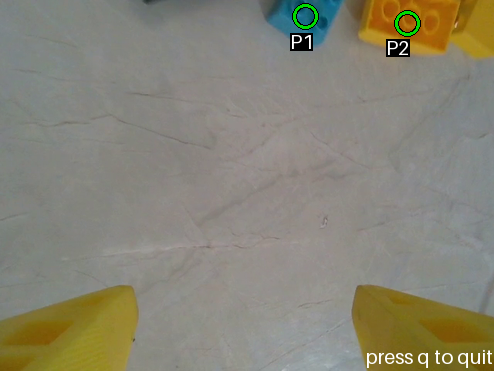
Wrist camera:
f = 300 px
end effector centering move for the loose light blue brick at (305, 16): right by 3 cm, up by 8 cm
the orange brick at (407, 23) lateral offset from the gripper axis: right by 10 cm
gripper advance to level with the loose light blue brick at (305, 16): 12 cm
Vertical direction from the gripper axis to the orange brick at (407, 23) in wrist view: up
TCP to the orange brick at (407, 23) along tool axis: 14 cm
